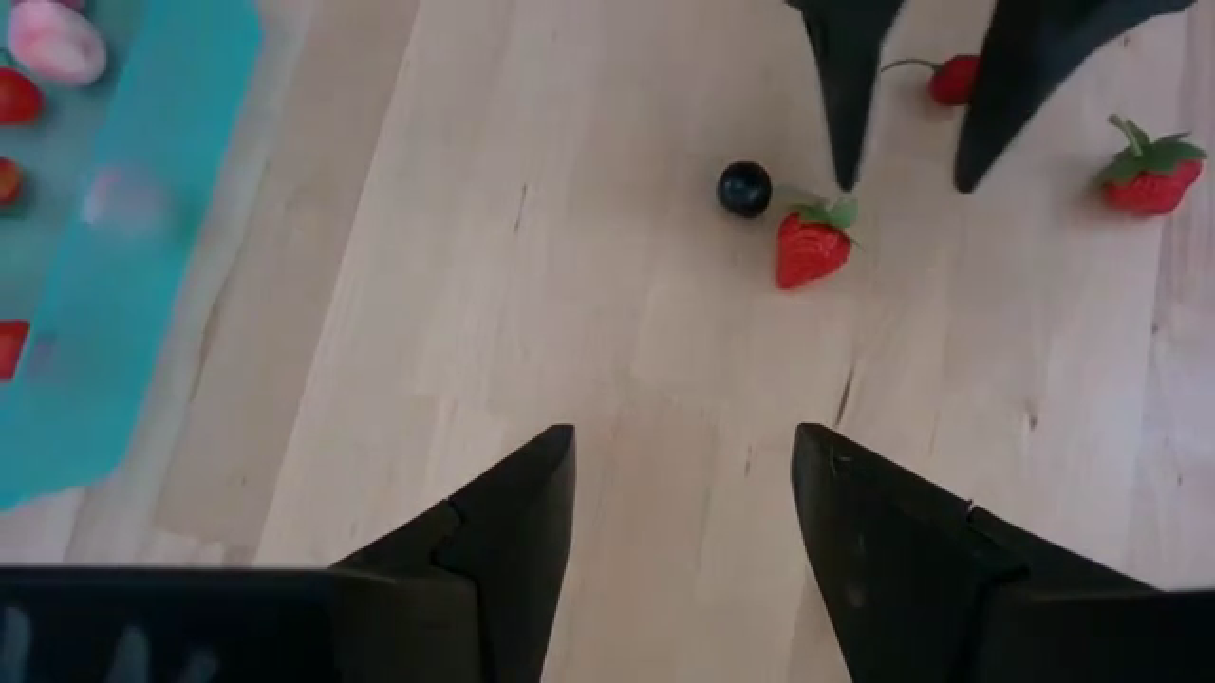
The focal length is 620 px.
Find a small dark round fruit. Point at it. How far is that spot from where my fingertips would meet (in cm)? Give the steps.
Where the fingertips would meet: pixel (669, 457), depth ≈ 11.0 cm
Small dark round fruit: pixel (745, 186), depth ≈ 27.4 cm
Ahead = object depth − fingertip depth = 27.4 − 11.0 = 16.4 cm
Right of the fingertips ≈ 4.9 cm
Down from the fingertips ≈ -9.2 cm
Total distance = √(ahead² + right² + down²) = √(16.4² + 4.9² + (-9.2)²) = 19.4 cm
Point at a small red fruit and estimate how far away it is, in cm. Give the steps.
Location: (1149, 177)
Edge pixels: (1138, 215), (1157, 140)
Size in the image = √((1157 − 1138)² + (215 − 140)²) = 77 px
Actual size ≈ 3.4 cm
Distance = focal length × actual size ÷ size in the image = 620 × 3.4 ÷ 77 = 27.4 cm
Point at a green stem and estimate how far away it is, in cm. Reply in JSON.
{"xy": [1115, 120], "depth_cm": 28.4}
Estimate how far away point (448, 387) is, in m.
0.275
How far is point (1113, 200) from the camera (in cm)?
29.3
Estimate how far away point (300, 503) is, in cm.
26.6
